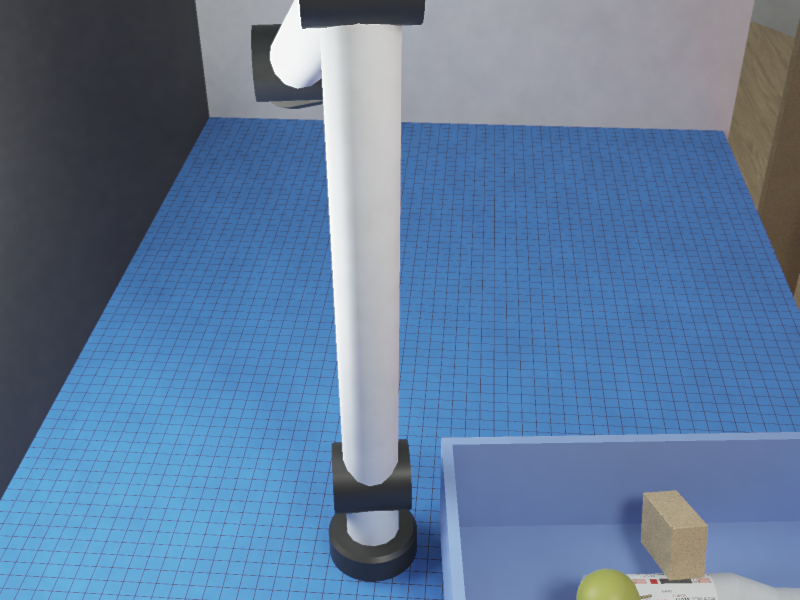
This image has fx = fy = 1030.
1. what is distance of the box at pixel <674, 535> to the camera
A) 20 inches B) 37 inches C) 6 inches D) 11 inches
B
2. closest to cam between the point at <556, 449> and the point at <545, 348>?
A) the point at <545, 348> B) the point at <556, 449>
B
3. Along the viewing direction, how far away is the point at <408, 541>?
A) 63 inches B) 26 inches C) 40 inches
C
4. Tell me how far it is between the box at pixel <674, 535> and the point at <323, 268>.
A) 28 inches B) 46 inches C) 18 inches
A
